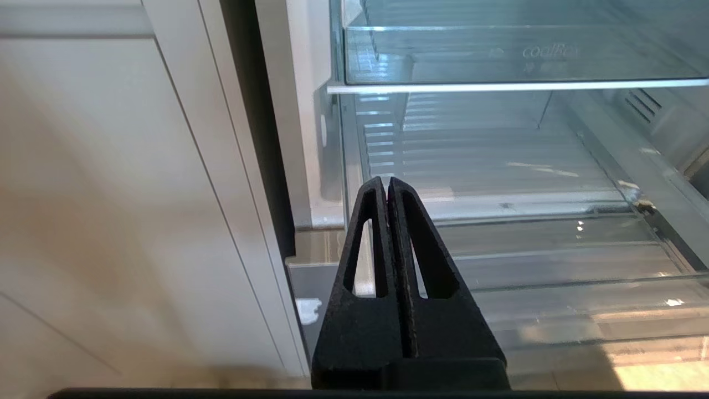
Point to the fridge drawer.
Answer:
(498, 167)

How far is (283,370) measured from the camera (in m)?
1.144

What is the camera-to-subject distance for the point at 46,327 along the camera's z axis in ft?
2.404

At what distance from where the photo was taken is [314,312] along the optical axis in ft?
2.213

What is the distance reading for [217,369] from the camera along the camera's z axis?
1062 mm

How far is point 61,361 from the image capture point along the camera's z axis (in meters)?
0.857

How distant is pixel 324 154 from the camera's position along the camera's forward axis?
1.708ft

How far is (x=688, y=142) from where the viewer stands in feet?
1.708
